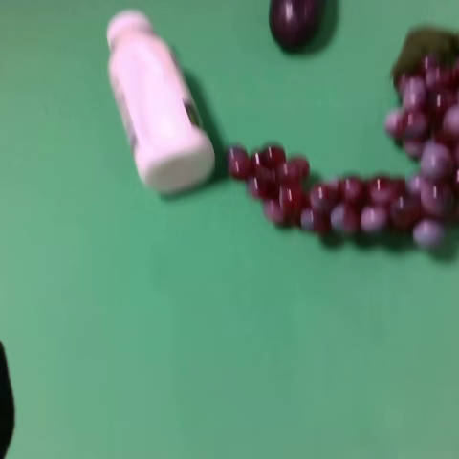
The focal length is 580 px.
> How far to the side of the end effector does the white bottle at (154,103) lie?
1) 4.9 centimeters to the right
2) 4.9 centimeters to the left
2
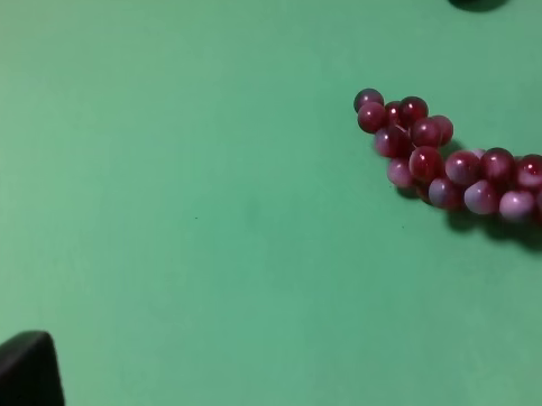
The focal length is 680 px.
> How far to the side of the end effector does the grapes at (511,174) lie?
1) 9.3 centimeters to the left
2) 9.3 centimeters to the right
2
